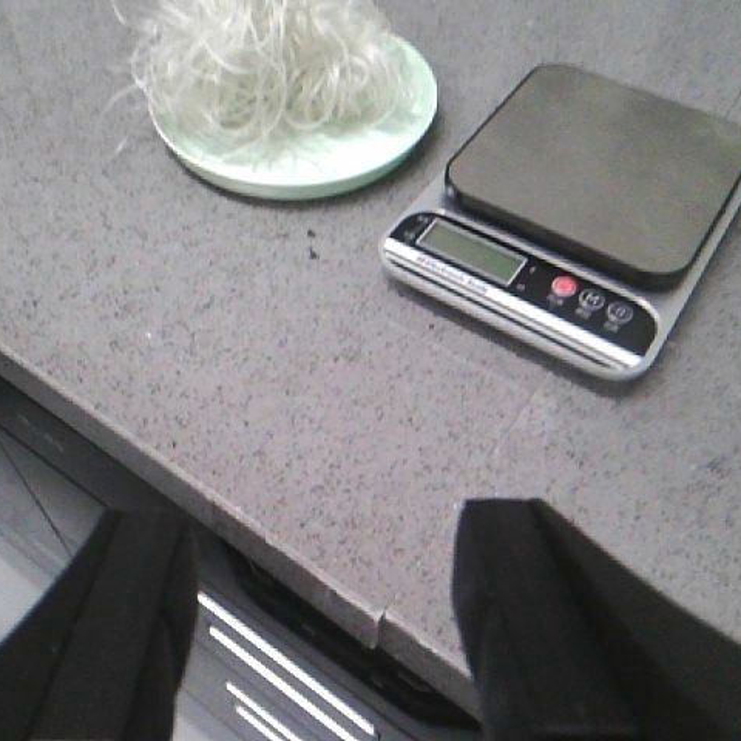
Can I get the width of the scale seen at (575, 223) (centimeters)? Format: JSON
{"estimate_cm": 14.1}

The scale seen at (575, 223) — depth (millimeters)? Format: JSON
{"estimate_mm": 393}

